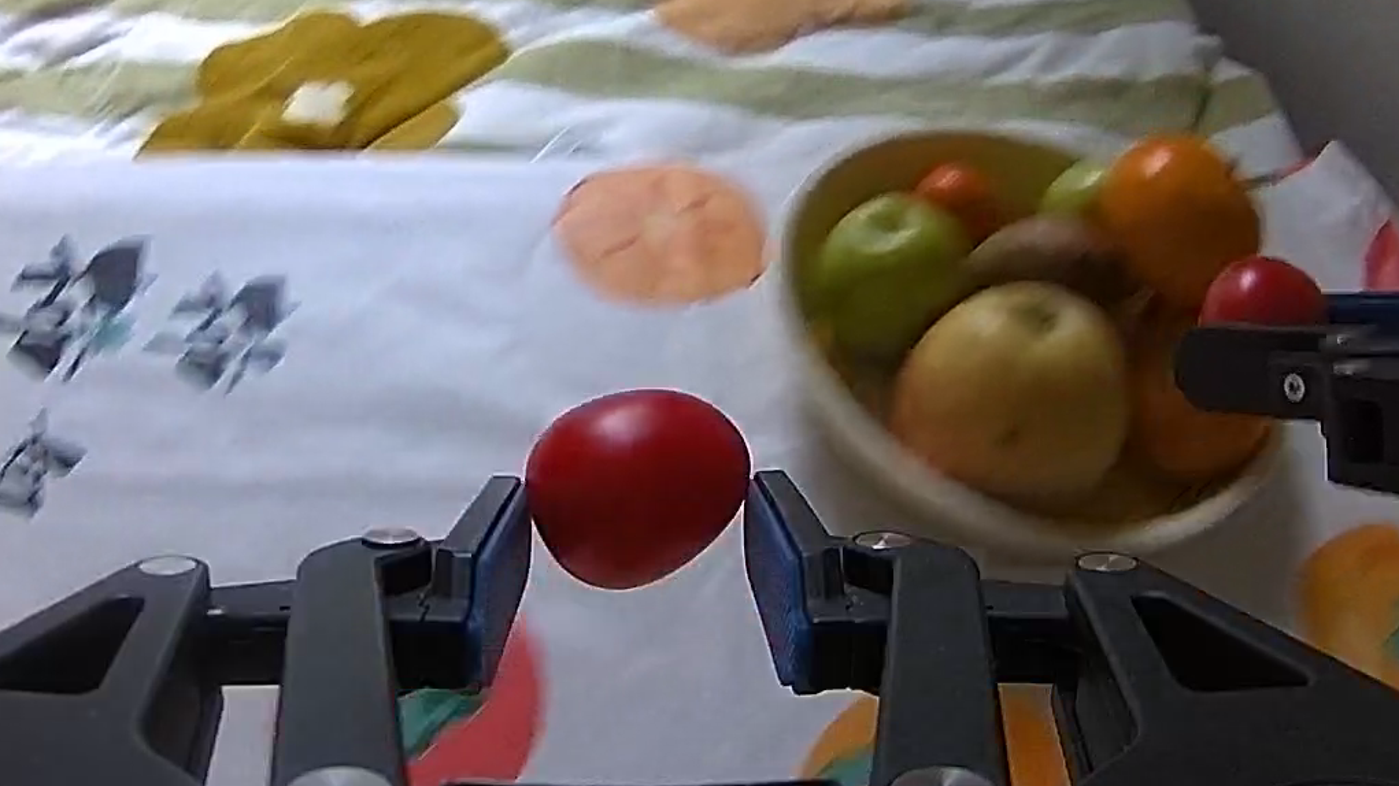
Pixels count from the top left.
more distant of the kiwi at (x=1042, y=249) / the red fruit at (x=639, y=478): the kiwi
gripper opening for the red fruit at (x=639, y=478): 3.2 cm
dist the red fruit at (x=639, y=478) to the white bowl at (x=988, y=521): 17.3 cm
